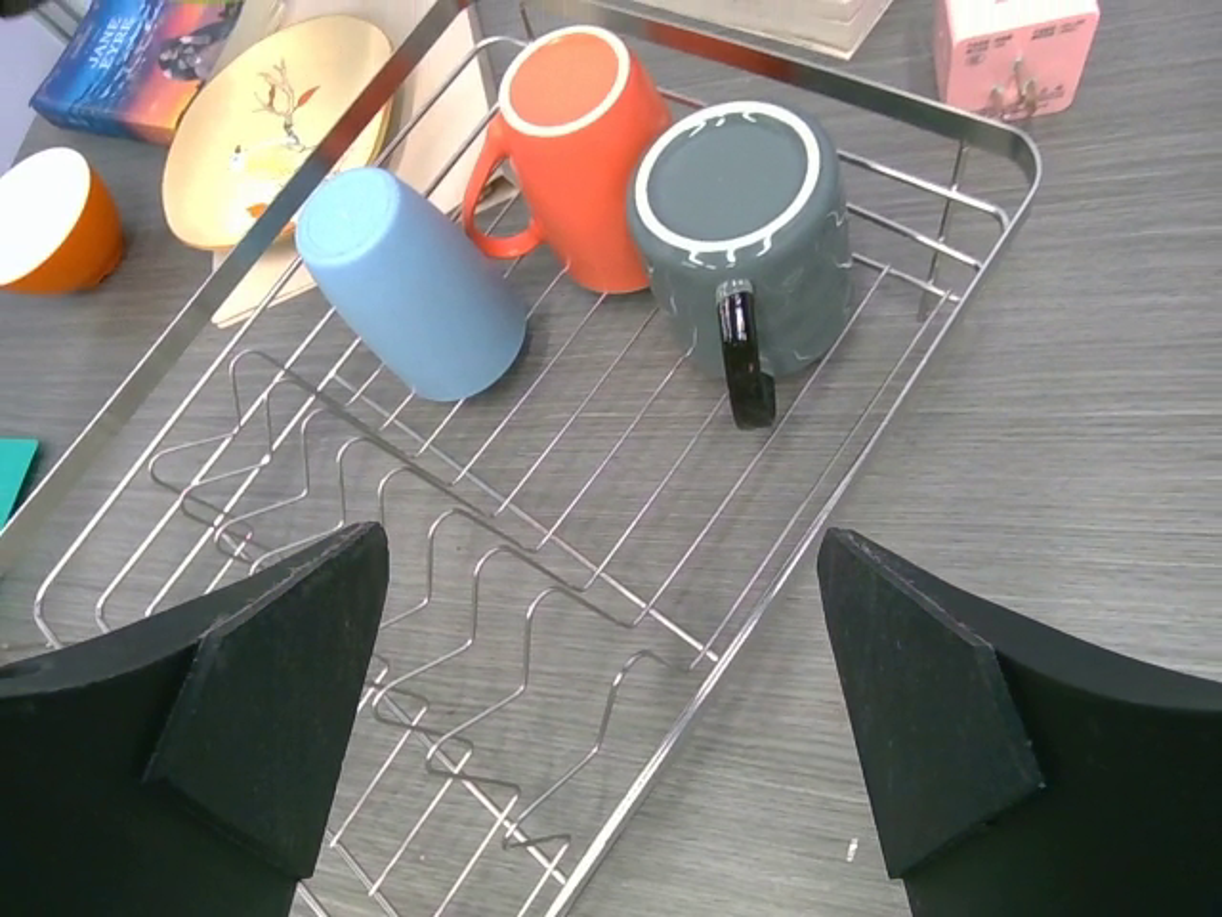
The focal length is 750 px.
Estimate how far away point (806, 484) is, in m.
0.347
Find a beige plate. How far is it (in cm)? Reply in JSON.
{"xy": [252, 125], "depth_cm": 56.0}
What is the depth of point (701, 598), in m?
0.344
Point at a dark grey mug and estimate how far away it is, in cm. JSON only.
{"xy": [736, 195], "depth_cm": 27.9}
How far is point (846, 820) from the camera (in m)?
0.296
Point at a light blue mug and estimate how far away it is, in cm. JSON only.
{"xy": [396, 268], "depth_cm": 31.1}
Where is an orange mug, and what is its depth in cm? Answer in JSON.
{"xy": [62, 230], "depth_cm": 54.3}
